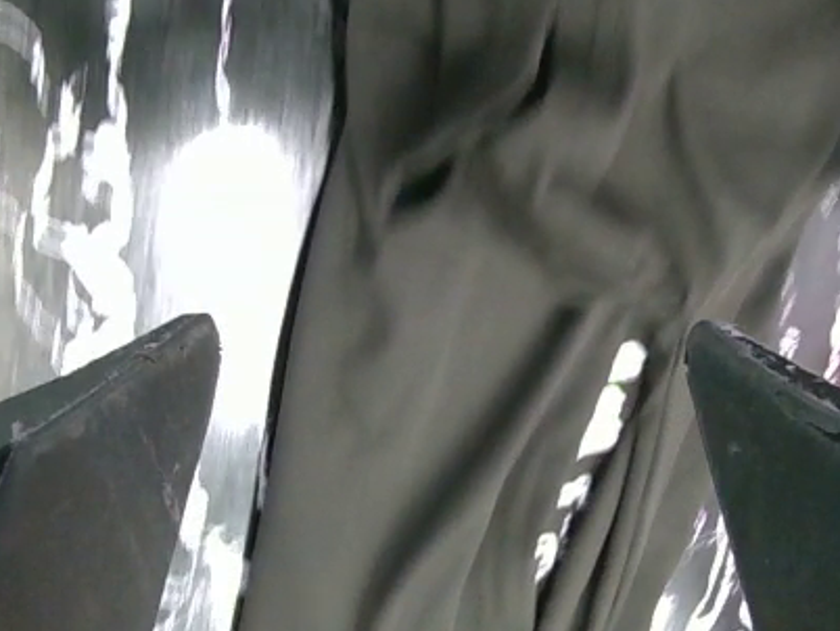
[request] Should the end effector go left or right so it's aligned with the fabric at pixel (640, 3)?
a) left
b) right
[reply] b
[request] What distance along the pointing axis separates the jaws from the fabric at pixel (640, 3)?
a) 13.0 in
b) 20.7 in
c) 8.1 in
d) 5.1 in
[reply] d
